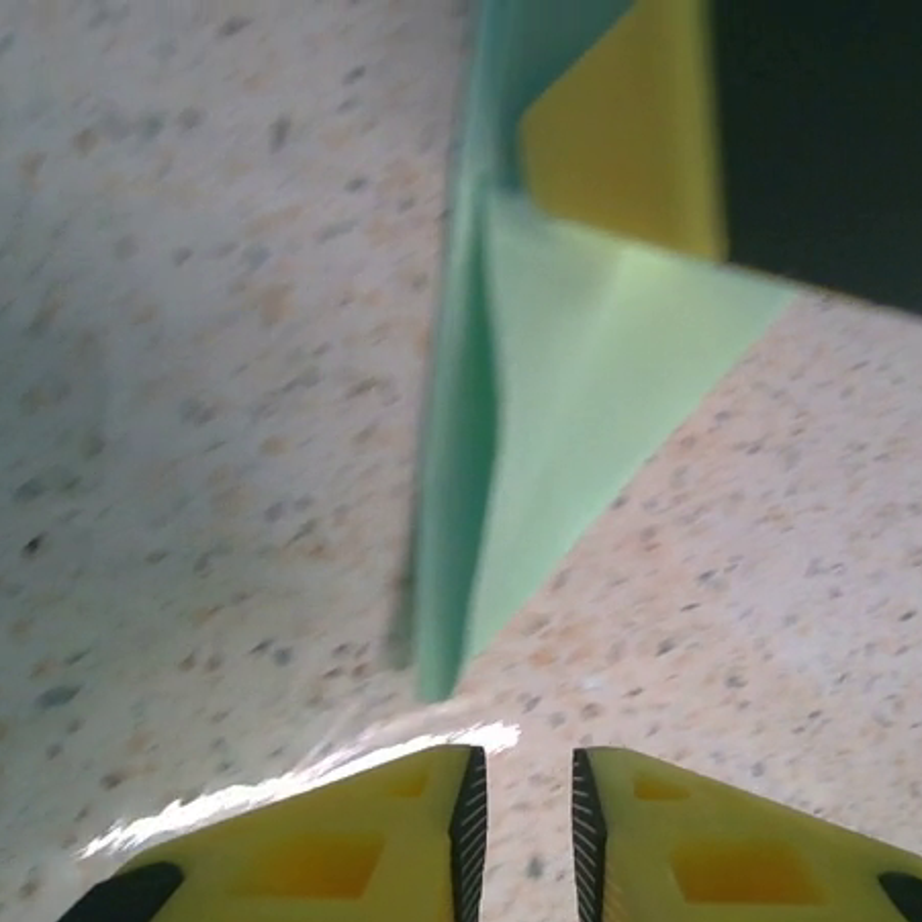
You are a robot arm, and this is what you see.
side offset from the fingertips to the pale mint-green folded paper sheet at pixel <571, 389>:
0.3 inches right
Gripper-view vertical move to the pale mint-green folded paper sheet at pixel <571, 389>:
up
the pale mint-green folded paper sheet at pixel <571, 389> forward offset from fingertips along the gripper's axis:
2.8 inches
